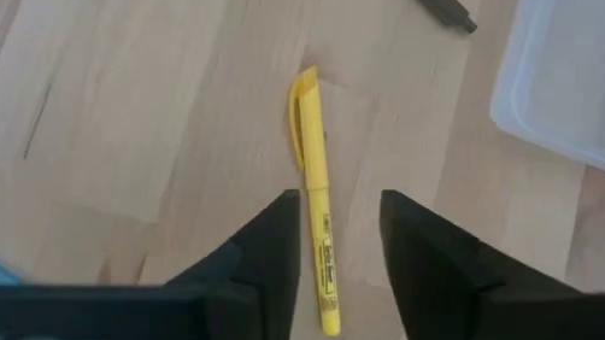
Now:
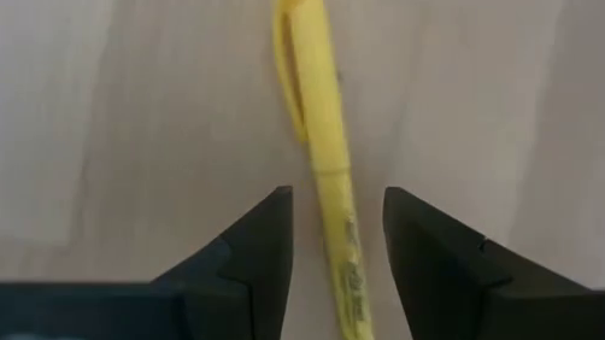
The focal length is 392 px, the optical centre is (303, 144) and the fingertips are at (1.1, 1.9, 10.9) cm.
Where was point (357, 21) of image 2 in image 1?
[337, 103]
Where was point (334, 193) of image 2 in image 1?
[317, 202]
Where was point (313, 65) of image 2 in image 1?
[310, 126]
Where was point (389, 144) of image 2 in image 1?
[353, 175]
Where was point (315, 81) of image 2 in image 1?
[311, 136]
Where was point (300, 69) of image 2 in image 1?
[303, 128]
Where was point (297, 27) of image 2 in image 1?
[303, 105]
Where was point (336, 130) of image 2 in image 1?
[321, 164]
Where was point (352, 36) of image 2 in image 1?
[334, 112]
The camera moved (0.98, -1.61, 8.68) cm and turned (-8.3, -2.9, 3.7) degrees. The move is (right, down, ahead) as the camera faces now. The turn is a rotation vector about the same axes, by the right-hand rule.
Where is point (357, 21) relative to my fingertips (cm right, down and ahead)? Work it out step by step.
In image 1: (337, 103)
Lens distortion: small
With the camera's turn undone = (337, 103) rotated by (8.3, 2.9, -3.7) degrees = (354, 41)
Disparity in y = 41 - 21 = 20 px
Pixels from centre = 41 - 144 = -103 px
Depth = (focal length * move down - pixels from centre * move ahead) / disparity = (392 * (-1.61) - (-103) * 8.68) / 20 = (-631.12 - (-894.04)) / 20 = 262.92 / 20 = 13.1 cm
Right of the camera = (x - centre x) * depth / focal length = (357 - 303) * 13.1 / 392 = 1.8 cm
Down from the camera = (y - centre y) * depth / focal length = (21 - 144) * 13.1 / 392 = -4.1 cm
Offset = (right, down, depth) - fingertips = (1.8, -4.1, 13.1) - (1.1, 1.9, 10.9) = (0.7, -6.0, 2.2) cm
Between the fingers? no
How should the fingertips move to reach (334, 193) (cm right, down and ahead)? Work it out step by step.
In image 1: (317, 202)
Lens distortion: small
With the camera's turn undone = (317, 202) rotated by (8.3, 2.9, -3.7) degrees = (339, 143)
Disparity in y = 143 - 193 = -50 px
Pixels from centre = 143 - 144 = -1 px
Depth = (focal length * move down - pixels from centre * move ahead) / disparity = (392 * (-1.61) - (-1) * 8.68) / (-50) = (-631.12 - (-8.68)) / (-50) = -622.44 / (-50) = 12.4 cm
Right of the camera = (x - centre x) * depth / focal length = (334 - 303) * 12.4 / 392 = 1.0 cm
Down from the camera = (y - centre y) * depth / focal length = (193 - 144) * 12.4 / 392 = 1.6 cm
Offset = (right, down, depth) - fingertips = (1.0, 1.6, 12.4) - (1.1, 1.9, 10.9) = (-0.1, -0.3, 1.5) cm
Between the fingers? maybe
